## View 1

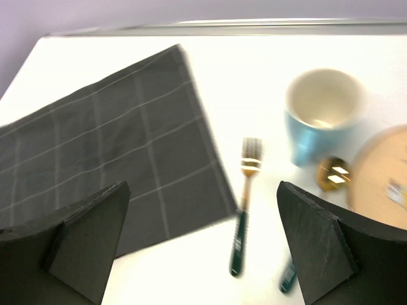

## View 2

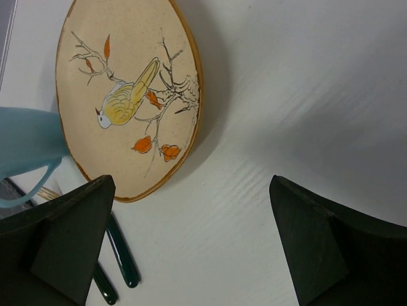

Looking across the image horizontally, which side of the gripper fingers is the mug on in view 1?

Right

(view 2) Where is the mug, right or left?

Left

